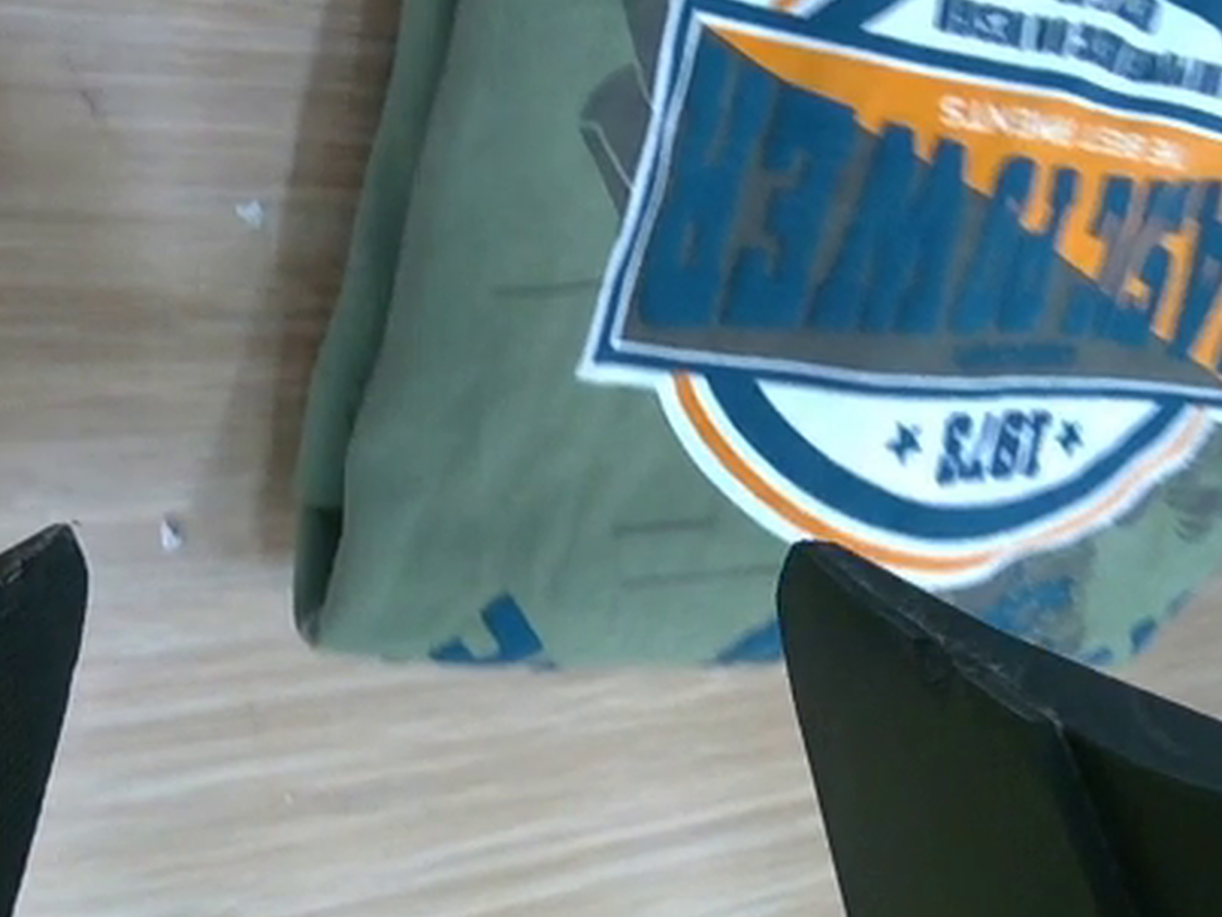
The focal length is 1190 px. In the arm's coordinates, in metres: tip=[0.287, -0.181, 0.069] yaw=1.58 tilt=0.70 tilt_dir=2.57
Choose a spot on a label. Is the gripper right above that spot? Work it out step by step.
Label: at (999, 192)
Spot straight below the gripper: (346, 476)
Error right in the image ≈ 0.117 m
Error up in the image ≈ 0.038 m
Image right, in the arm's axes = (cos(yaw), sin(yaw)) = (cos(1.58), sin(1.58)) = (-0.009, 1.000)
Image up, in the arm's axes = (-sin(yaw), cos(yaw)) = (-1.000, -0.009)
Move = error right * image right + error up * image up = 0.117 * (-0.009, 1.000) + 0.038 * (-1.000, -0.009) = (-0.039, 0.117) m
Target = tip + move = (0.287, -0.181) + (-0.039, 0.117) = (0.248, -0.064) m
Distance to move = sqrt((-0.039)^2 + 0.117^2) = 0.123 m
Lined up (within 0.02 m)? 0.123 >= 0.02, so no
